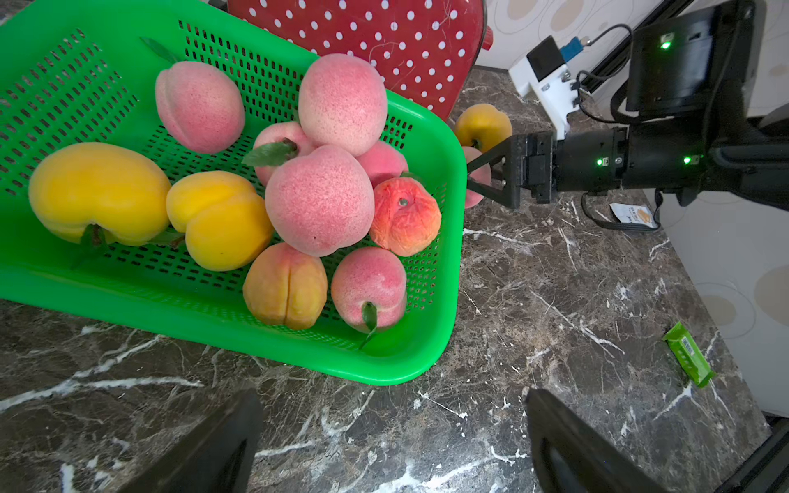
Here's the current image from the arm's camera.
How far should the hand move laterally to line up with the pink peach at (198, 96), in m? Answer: 0.175 meters left
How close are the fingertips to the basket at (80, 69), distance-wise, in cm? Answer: About 35.9 centimeters
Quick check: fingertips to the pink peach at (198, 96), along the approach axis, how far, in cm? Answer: About 21.9 centimeters
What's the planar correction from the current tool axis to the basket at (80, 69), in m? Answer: 0.267 meters left, 0.108 meters up
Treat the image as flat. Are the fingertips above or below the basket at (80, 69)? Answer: Below
